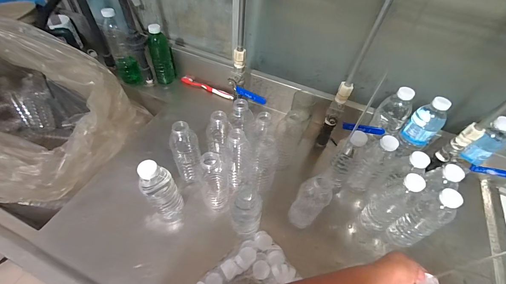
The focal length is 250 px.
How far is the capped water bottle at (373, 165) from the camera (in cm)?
53.6
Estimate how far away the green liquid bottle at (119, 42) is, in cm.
73.8
